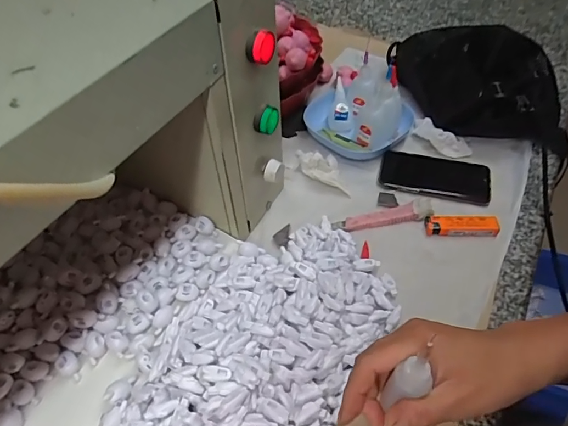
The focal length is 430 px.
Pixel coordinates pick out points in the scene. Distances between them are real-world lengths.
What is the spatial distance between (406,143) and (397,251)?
0.575 feet

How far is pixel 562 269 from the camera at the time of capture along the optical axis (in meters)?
1.188

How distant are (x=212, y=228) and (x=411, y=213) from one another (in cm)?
23.4

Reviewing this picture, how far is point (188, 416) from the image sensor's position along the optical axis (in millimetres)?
332

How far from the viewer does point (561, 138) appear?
1.908 ft

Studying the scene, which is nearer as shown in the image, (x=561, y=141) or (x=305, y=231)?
(x=305, y=231)

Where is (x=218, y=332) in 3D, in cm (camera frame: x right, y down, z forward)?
(-5.9, 10.8, 39.1)

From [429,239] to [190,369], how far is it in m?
0.301

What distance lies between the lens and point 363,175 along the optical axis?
56.9 centimetres

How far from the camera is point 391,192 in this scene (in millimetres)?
541

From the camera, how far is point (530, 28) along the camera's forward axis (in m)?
0.793

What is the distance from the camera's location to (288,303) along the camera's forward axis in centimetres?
41.3

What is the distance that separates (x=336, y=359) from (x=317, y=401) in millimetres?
42

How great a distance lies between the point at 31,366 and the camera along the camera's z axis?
39.1 cm

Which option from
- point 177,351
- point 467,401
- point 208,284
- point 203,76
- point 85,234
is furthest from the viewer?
point 85,234

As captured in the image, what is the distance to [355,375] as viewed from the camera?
0.294m

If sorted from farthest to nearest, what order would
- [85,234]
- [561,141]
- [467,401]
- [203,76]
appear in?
[561,141], [85,234], [203,76], [467,401]

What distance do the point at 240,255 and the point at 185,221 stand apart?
77 millimetres

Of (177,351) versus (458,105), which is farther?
(458,105)

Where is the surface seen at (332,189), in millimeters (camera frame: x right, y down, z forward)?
(63, -30, 555)

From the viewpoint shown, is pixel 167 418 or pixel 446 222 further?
pixel 446 222

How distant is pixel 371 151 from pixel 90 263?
373 millimetres

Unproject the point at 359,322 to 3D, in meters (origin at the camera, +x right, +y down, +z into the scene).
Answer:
(0.073, 0.106, 0.418)
